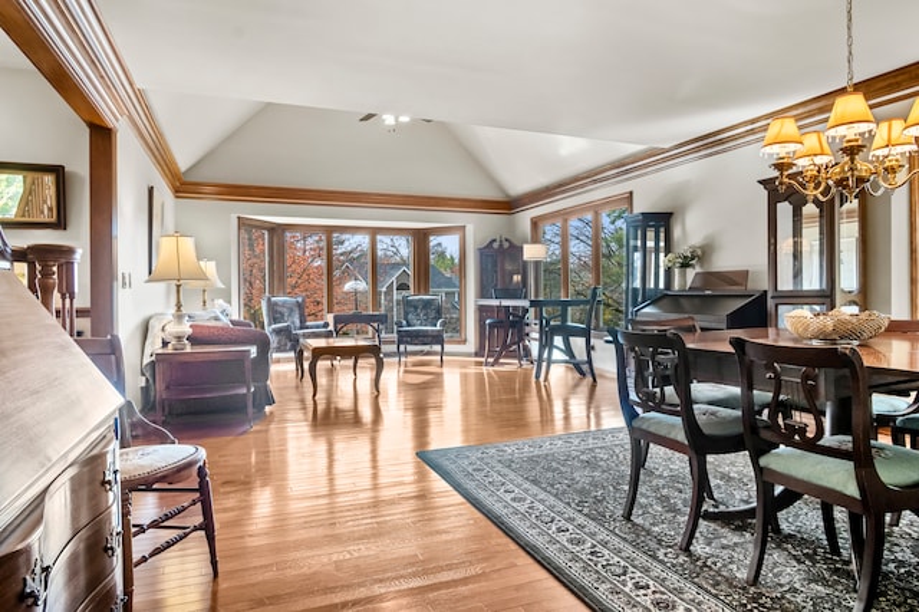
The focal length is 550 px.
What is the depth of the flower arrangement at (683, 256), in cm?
557.4
